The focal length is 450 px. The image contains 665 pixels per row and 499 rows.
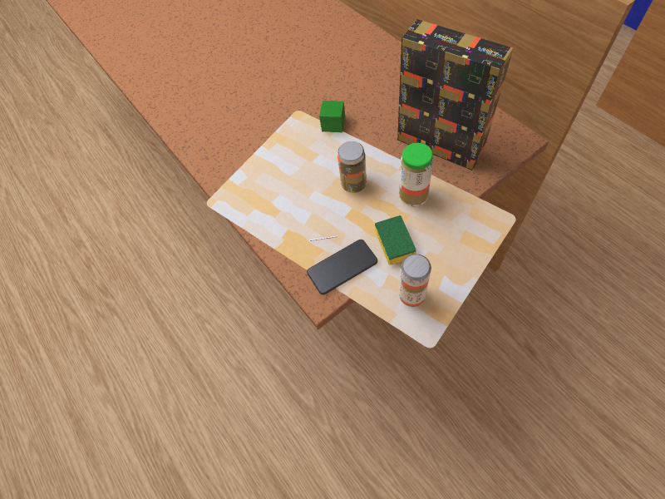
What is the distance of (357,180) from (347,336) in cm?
81.2

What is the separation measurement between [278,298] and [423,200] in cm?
91.8

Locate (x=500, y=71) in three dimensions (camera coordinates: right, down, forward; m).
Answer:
(0.305, -0.323, 0.821)

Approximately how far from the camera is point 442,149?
1.053 m

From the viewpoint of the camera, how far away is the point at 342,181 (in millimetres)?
1033

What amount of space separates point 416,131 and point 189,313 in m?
1.171

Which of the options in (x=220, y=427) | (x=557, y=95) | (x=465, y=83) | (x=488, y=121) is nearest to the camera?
(x=465, y=83)

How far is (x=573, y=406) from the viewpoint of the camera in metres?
1.483

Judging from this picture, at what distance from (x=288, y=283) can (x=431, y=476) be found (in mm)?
890

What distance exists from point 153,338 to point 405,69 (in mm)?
1367

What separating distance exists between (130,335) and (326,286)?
115.2 cm

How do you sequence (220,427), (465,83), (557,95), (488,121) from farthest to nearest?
(220,427)
(557,95)
(488,121)
(465,83)

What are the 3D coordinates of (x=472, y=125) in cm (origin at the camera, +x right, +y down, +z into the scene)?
(29.1, -25.9, 94.3)

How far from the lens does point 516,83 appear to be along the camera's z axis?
109.7 centimetres

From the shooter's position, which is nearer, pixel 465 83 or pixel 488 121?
pixel 465 83

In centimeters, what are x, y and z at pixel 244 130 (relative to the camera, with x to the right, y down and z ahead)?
(-23.0, -31.2, 118.7)

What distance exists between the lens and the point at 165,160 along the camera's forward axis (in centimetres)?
217.3

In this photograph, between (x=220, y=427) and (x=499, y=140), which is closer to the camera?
(x=499, y=140)

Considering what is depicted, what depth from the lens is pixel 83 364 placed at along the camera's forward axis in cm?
171.9

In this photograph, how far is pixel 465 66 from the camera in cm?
83.9

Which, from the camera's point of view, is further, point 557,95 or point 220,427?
point 220,427

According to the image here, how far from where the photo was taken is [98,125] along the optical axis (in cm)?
233.1

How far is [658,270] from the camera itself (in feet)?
5.490
